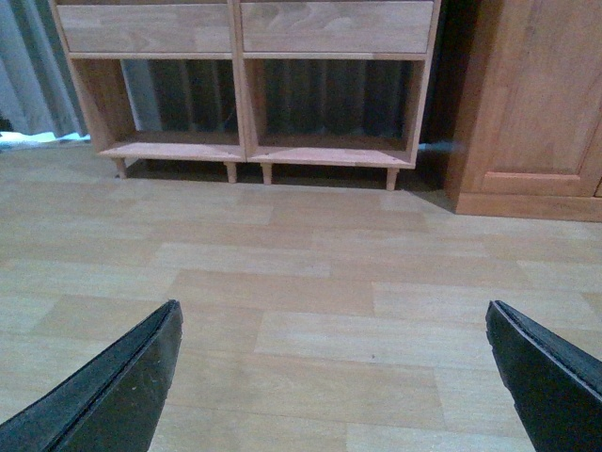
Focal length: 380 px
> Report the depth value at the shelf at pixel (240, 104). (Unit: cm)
Approximately 126.1 cm
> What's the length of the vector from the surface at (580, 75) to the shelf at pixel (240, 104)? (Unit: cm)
Approximately 98.0 cm
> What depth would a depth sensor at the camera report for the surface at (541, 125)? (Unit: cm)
Approximately 104.4 cm
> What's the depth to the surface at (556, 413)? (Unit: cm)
Approximately 7.7 cm
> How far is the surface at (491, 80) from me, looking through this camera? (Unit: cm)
Approximately 99.9 cm
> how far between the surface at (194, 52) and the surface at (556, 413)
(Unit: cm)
Approximately 130.4 cm
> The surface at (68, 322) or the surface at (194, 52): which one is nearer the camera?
The surface at (68, 322)
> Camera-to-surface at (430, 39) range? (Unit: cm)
Approximately 106.6 cm
